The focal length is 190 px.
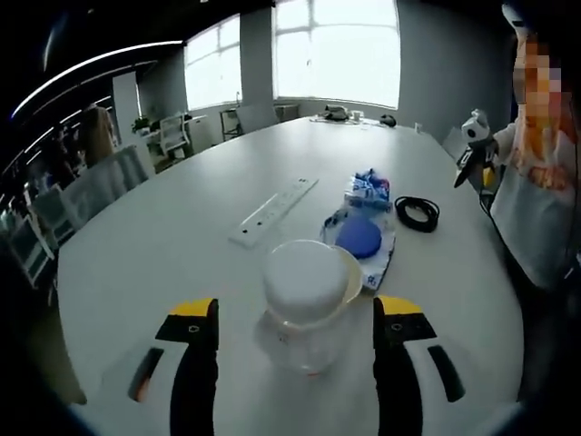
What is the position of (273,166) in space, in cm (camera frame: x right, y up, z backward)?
(-7.1, 15.5, -59.4)

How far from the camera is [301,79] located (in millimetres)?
2155

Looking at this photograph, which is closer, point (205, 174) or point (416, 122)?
point (205, 174)

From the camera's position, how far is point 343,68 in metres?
1.83

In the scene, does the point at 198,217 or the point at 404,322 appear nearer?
the point at 404,322

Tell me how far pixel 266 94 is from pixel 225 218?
278.9 cm

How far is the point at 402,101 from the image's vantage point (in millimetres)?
1679

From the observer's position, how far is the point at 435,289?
0.22 meters

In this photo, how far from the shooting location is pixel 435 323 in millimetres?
178

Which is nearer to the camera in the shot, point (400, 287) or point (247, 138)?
point (400, 287)

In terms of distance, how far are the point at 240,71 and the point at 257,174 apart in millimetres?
3002

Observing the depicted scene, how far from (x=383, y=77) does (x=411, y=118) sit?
0.60m

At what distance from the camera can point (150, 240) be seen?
321 millimetres

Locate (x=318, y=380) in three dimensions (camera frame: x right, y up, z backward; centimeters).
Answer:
(2.4, -17.5, -14.7)

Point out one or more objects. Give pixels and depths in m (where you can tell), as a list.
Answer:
- coiled black cable (418,213)
- white table (154,245): 0.308 m
- white lid (304,304)
- white power strip (275,209): 0.401 m
- blue disc (360,238): 0.308 m
- blue packet (370,191): 0.393 m

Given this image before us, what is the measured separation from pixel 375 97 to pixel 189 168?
224.2cm

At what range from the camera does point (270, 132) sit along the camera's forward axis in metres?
1.03

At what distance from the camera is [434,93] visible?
1.40 metres
